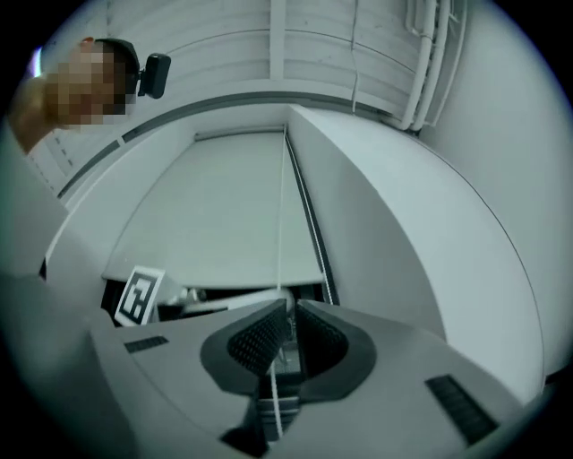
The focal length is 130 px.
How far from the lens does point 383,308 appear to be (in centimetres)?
15.6

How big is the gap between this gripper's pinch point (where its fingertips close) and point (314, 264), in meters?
0.242

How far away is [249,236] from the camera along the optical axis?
377 mm

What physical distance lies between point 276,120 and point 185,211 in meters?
1.049

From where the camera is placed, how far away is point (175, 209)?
437 millimetres

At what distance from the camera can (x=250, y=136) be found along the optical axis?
36.61 inches

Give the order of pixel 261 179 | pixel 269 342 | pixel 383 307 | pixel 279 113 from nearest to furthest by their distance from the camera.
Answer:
pixel 269 342 → pixel 383 307 → pixel 261 179 → pixel 279 113

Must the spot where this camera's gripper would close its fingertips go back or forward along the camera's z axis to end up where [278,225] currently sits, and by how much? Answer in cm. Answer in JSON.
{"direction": "forward", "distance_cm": 29.9}

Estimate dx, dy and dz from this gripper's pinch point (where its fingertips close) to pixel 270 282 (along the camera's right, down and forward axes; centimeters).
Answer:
(-3.2, 6.9, 19.3)

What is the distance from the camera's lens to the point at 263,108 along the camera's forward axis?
88.6 cm

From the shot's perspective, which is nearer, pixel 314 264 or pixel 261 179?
pixel 314 264

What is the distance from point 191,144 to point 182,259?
1.095 metres

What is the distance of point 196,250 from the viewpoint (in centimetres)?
34.0

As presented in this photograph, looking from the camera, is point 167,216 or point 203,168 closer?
point 167,216

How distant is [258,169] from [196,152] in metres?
0.582

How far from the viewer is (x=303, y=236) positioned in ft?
1.268

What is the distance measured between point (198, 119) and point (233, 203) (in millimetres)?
1066

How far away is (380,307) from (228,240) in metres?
0.376

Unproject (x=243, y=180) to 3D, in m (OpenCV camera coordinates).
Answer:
(-0.186, -0.210, 0.544)

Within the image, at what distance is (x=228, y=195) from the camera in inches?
19.05

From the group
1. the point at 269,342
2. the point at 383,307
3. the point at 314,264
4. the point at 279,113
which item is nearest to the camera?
the point at 269,342

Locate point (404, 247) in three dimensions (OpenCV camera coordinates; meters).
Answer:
(0.138, 0.021, 0.131)

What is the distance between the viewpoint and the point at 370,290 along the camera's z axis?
191 mm

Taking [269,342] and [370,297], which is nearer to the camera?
[269,342]

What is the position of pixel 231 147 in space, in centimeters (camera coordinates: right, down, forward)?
(-37.6, -55.2, 78.7)

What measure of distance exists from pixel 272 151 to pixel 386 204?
2.476 ft

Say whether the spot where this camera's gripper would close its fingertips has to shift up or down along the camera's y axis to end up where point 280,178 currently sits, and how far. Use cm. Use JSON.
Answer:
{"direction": "up", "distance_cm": 27.3}
